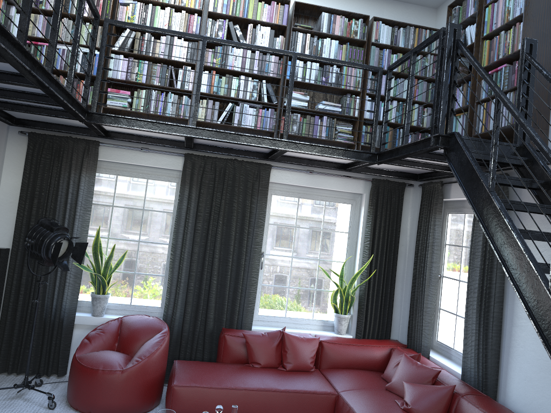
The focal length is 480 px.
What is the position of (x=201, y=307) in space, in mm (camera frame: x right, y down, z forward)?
(-766, 1248, 4935)

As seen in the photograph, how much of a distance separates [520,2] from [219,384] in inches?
155

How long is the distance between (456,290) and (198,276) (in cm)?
265

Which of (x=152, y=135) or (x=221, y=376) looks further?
(x=152, y=135)

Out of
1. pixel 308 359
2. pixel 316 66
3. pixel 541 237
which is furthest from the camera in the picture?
pixel 316 66

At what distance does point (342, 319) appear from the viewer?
5.26 metres

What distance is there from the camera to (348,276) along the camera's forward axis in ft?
18.1

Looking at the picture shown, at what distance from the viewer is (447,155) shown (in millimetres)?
3409

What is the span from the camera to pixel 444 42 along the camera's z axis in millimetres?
3521

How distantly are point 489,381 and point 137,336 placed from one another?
307 cm

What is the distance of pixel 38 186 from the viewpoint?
15.5ft

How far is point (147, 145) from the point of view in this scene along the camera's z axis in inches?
199

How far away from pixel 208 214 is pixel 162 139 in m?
0.94

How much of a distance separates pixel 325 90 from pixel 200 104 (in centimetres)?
141

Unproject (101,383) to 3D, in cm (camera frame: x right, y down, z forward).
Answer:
(-143, 162, 394)

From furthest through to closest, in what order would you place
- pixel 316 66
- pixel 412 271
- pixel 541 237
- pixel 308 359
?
pixel 412 271
pixel 316 66
pixel 308 359
pixel 541 237

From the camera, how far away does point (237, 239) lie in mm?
5075

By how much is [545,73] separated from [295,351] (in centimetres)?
318

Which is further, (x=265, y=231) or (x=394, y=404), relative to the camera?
(x=265, y=231)

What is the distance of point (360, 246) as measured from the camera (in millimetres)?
5413

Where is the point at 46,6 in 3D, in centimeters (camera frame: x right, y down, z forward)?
(-225, -178, 469)

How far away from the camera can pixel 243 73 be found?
5039 millimetres
